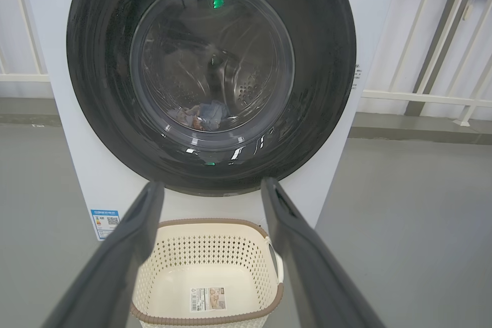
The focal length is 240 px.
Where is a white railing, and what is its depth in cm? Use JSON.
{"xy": [470, 99], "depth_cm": 135.3}
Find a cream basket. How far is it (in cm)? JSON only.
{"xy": [212, 252], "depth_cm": 60.7}
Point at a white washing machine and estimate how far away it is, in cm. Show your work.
Pixel: (208, 60)
Edges: (57, 103), (357, 103)
Span in the image = 357 − 57 = 300 px
True span ≈ 57.7 cm
Depth = focal length × true span ÷ span in the image = 240 × 57.7 ÷ 300 = 46.2 cm
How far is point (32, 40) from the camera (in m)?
1.050
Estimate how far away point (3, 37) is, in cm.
107.0
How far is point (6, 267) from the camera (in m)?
0.577
